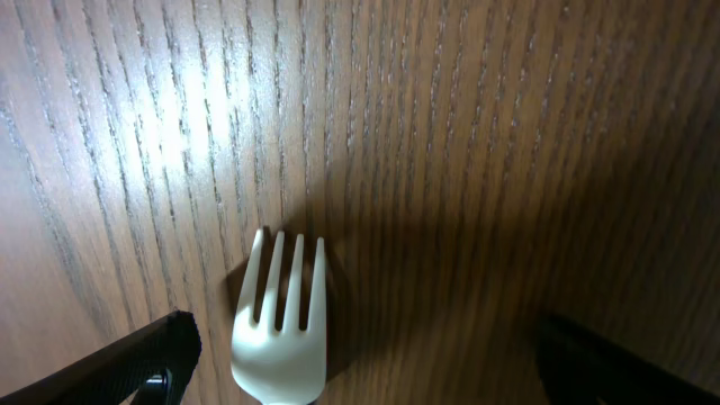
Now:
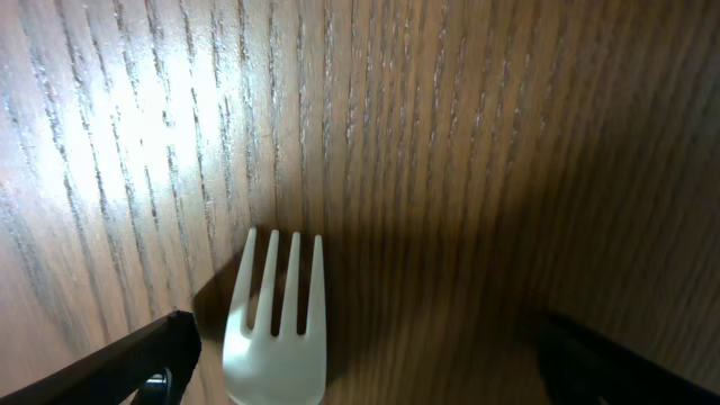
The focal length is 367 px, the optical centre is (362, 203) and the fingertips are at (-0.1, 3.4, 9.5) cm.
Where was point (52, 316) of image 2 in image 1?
[84, 302]
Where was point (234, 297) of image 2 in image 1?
[242, 293]
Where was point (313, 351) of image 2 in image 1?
[313, 348]
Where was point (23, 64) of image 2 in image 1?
[59, 77]
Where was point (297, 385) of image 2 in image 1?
[298, 378]
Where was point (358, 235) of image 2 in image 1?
[358, 238]
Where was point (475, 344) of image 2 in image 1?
[471, 344]
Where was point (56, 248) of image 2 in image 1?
[87, 240]
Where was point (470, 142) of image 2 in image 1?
[466, 153]
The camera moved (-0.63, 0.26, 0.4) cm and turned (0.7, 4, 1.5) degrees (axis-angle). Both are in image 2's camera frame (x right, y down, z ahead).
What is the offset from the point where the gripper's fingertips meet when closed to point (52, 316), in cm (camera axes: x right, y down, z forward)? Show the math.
In image 1: (84, 302)
Lens distortion: small
Without the rotation = (84, 302) rotated by (-0.7, -4, -1.5) degrees = (43, 321)
Parallax in x = 43 − 52 = -9 px, too small to triangulate
Depth ≈ 10.2 cm
Right of the camera = (x − centre x) × depth / focal length = (52 − 362) × 10.2 / 367 = -8.6 cm
Down from the camera = (y − centre y) × depth / focal length = (316 − 203) × 10.2 / 367 = 3.1 cm
From the fingertips = (right, down, depth) − fingertips = (-8.6, 3.1, 10.2) − (-0.1, 3.4, 9.5) = (-8.5, -0.3, 0.7) cm
Between the fingers? no
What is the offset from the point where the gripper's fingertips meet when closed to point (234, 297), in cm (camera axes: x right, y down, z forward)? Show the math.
In image 1: (242, 293)
Lens distortion: small
Without the rotation = (242, 293) rotated by (-0.7, -4, -1.5) degrees = (215, 304)
Parallax in x = 215 − 234 = -19 px
Pixels from centre = 215 − 362 = -147 px
Depth = (focal length × move right − pixels from centre × move ahead) / parallax = (367 × (-0.63) − (-147) × 0.4) / (-19) = (-231.21 − (-58.8)) / (-19) = -172.41 / (-19) = 9.1 cm
Right of the camera = (x − centre x) × depth / focal length = (234 − 362) × 9.1 / 367 = -3.2 cm
Down from the camera = (y − centre y) × depth / focal length = (297 − 203) × 9.1 / 367 = 2.3 cm
From the fingertips = (right, down, depth) − fingertips = (-3.2, 2.3, 9.1) − (-0.1, 3.4, 9.5) = (-3.1, -1.1, -0.4) cm
Between the fingers? maybe
